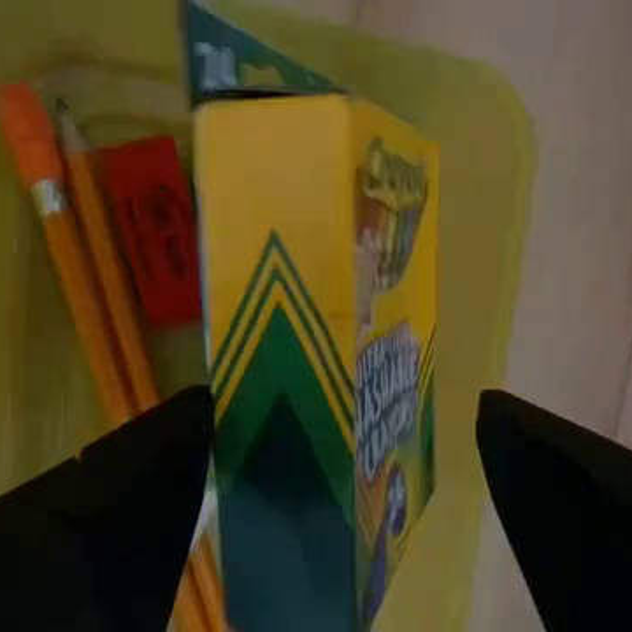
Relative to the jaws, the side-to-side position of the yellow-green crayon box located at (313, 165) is 0.9cm left.
